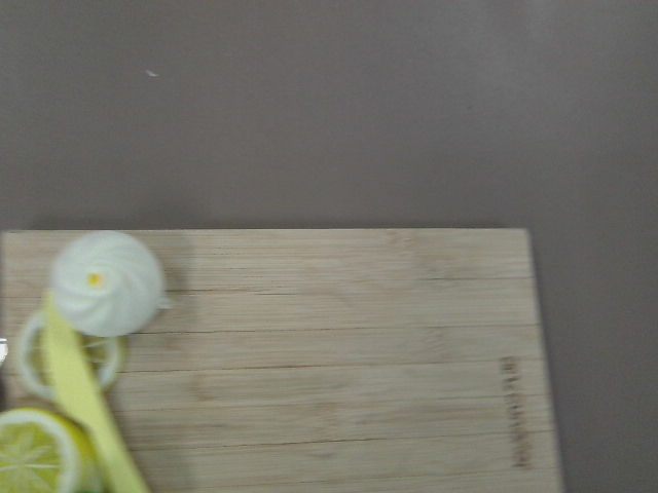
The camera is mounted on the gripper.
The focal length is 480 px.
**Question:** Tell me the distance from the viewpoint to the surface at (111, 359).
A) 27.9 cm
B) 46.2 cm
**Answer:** A

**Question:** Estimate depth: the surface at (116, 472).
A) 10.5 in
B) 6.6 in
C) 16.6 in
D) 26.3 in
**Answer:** A

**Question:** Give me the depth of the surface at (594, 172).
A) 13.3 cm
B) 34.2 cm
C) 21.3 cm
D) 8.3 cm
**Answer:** B

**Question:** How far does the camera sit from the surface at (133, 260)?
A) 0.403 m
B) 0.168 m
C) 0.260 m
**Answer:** C

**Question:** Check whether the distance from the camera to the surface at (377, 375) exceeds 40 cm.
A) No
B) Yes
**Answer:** A

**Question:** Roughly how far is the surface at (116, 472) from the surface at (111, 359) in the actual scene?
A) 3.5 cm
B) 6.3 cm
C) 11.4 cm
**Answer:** B

